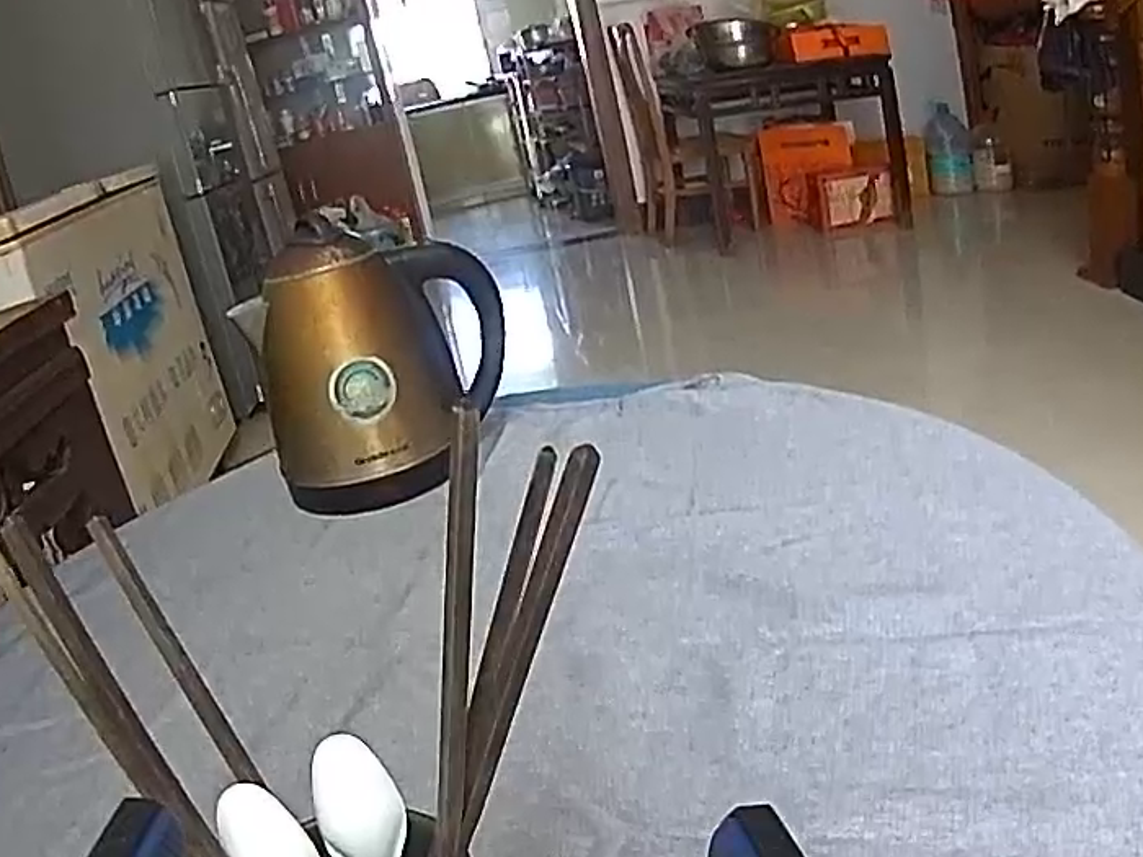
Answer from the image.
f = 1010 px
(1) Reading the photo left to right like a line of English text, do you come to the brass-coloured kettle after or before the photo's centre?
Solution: before
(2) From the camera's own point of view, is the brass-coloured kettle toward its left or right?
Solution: left
